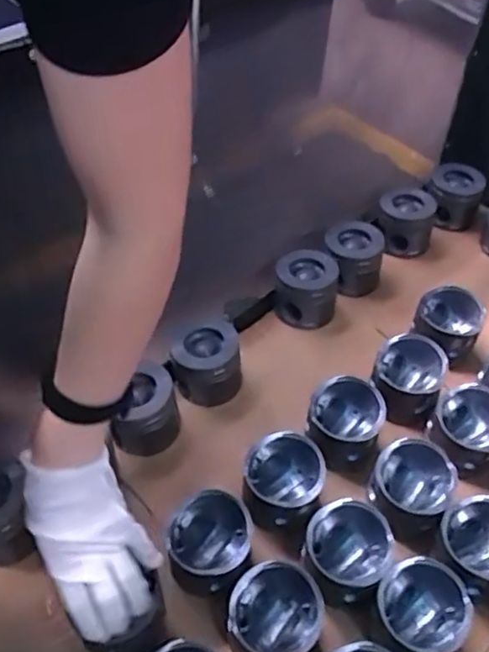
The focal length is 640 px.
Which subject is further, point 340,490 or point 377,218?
point 377,218

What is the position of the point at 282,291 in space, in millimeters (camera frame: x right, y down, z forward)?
(52, -46, 862)

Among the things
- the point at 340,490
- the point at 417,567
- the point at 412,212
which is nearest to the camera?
the point at 417,567

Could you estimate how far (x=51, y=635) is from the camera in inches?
24.87

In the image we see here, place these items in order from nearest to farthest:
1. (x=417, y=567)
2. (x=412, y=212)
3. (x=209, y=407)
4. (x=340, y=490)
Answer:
(x=417, y=567)
(x=340, y=490)
(x=209, y=407)
(x=412, y=212)

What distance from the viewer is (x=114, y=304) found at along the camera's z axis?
0.417 metres

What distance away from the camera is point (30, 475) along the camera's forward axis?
0.534 meters

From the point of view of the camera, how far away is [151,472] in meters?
0.765

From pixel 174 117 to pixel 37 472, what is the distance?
1.065 feet

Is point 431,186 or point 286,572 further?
point 431,186

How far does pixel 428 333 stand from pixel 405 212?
0.238 m

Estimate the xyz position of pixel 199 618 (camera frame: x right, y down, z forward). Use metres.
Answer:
(-0.046, 0.300, 0.660)

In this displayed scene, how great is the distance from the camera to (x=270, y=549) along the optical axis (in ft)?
2.256

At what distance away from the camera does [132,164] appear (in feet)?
1.174

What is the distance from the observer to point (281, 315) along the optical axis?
881mm

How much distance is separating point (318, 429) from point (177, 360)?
18.8 cm

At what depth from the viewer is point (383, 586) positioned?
60.3 centimetres

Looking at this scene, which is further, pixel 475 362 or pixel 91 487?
pixel 475 362

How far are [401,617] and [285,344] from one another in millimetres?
375

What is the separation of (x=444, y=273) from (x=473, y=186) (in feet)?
0.464

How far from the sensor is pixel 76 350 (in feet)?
1.487

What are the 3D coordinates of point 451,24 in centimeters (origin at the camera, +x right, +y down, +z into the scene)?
(54.5, -79.3, 166.4)

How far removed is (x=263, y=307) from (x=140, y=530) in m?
0.401
